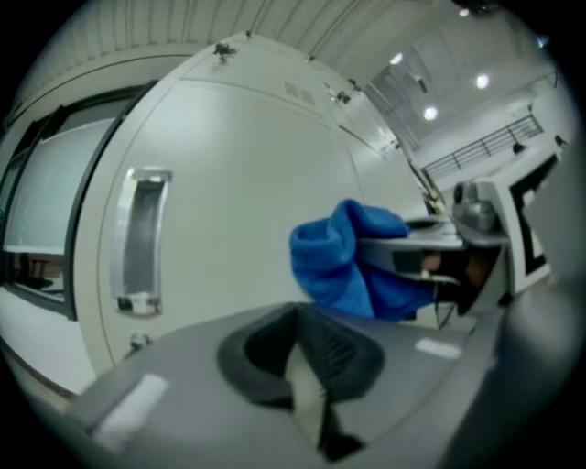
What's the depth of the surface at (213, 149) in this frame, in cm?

10.6 cm.

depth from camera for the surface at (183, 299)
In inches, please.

2.9 in.

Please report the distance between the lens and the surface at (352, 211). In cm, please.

10.5 cm.

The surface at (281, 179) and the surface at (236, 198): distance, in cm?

5.0 cm.

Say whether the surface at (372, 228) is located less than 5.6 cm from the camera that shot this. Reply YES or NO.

NO.

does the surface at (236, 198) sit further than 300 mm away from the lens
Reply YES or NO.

NO.

